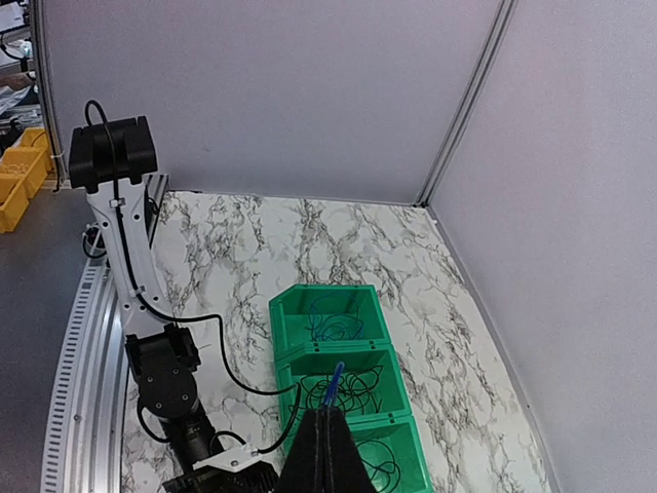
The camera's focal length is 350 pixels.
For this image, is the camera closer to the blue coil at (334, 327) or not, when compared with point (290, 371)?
No
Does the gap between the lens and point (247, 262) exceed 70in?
No
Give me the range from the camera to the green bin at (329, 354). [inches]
19.9in
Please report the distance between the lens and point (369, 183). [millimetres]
976mm
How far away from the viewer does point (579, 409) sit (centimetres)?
46.4cm
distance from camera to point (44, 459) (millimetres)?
336mm
